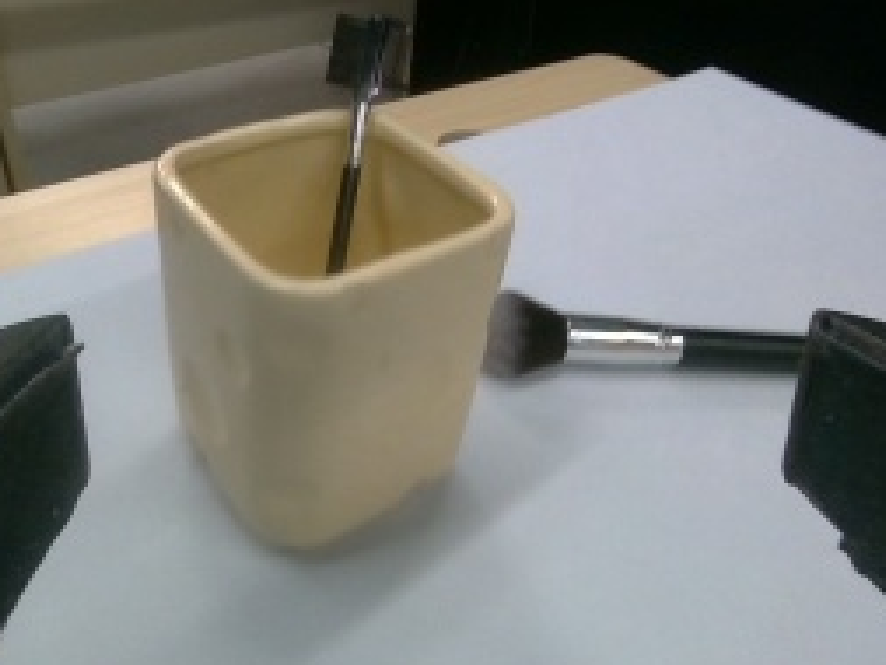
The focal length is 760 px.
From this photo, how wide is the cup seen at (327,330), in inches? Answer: approx. 4 in
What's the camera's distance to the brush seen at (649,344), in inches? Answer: approx. 12 in
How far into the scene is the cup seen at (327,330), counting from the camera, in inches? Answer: approx. 7 in
